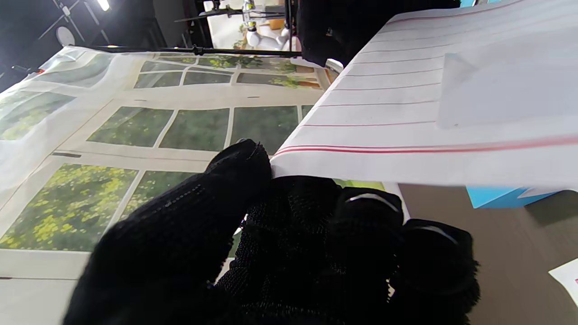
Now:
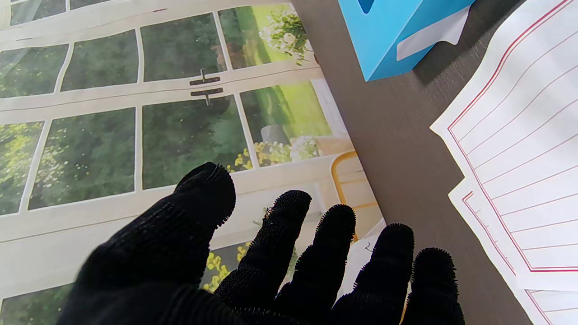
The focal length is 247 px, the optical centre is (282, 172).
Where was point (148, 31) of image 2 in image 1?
[240, 111]
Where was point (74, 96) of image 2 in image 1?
[169, 153]
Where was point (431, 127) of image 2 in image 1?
[550, 272]
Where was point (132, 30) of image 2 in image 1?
[227, 109]
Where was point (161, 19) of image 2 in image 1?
[253, 103]
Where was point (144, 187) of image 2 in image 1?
hidden
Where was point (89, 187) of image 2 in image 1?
hidden
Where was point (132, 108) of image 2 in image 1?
hidden
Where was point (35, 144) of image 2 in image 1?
[126, 189]
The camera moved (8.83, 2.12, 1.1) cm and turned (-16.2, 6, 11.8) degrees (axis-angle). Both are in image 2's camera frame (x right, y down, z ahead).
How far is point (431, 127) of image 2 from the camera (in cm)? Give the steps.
Same point in image 1: (550, 272)
Lens distortion: too large to triangulate
Depth by eye ~ 28.1 cm
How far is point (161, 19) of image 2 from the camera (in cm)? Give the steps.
Same point in image 1: (253, 103)
Lens distortion: small
With the camera's turn undone = (253, 103) rotated by (16.2, -6, -11.8) degrees = (197, 29)
Parallax in x = 197 - 161 = 36 px
Pixels from centre = 197 - 282 = -85 px
Depth = (focal length * move right - pixels from centre * move ahead) / parallax = (247 * 8.83 - (-85) * 1.1) / 36 = (2181.01 - (-93.5)) / 36 = 2274.51 / 36 = 63.2 cm
